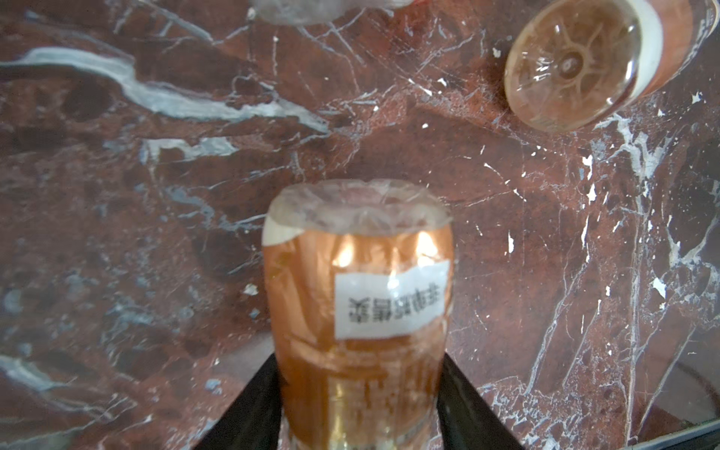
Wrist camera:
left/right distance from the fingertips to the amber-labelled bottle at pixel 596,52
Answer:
103 mm to the right
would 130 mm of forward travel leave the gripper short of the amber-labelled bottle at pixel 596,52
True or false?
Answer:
false
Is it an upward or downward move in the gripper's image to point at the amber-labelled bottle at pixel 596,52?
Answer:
up
